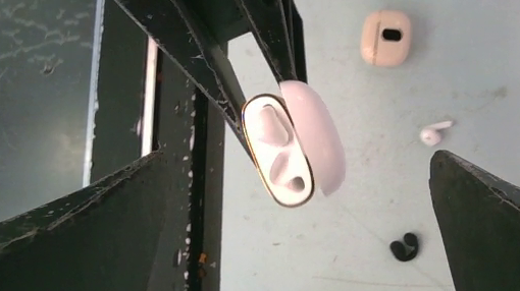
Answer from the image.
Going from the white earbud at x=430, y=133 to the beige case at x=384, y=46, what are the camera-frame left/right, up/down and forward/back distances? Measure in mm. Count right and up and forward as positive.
[-42, 81, 3]

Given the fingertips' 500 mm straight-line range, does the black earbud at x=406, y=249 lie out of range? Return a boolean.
False

